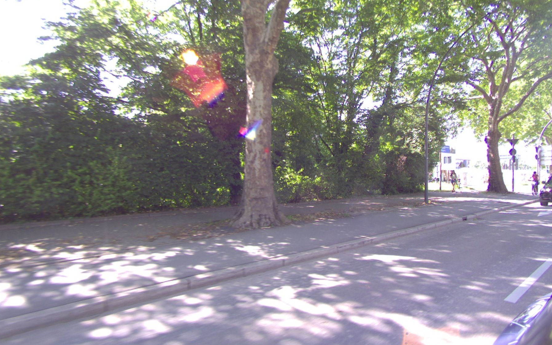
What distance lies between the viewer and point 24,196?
7.59 m

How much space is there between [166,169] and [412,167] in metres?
16.9

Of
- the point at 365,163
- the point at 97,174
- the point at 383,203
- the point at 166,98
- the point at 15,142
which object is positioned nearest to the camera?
the point at 15,142

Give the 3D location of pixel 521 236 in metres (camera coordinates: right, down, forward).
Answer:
(6.08, 1.53, 7.52)

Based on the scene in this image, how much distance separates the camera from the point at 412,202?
14.4 meters

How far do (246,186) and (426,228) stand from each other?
17.4 ft

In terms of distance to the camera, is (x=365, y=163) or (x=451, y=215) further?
(x=365, y=163)

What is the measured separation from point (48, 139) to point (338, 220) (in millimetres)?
8008

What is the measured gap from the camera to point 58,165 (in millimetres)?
7978

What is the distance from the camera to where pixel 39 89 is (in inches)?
319

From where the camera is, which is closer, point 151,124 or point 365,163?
point 151,124

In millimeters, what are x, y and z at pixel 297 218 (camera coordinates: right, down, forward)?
(655, 1333, 9241)

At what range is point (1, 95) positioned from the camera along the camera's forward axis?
27.9ft

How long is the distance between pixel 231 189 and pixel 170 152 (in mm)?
3099

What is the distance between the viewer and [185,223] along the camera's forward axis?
8.15 m

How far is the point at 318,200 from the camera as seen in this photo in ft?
47.3

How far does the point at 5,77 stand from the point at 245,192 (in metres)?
8.64

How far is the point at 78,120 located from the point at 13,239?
162 inches

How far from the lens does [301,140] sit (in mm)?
13877

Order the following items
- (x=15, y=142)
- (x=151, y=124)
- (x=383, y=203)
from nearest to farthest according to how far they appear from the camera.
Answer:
1. (x=15, y=142)
2. (x=151, y=124)
3. (x=383, y=203)

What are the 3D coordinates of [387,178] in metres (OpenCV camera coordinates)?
(7.69, 0.42, 21.05)

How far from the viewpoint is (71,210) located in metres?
8.32

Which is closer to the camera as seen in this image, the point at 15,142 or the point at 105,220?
the point at 15,142
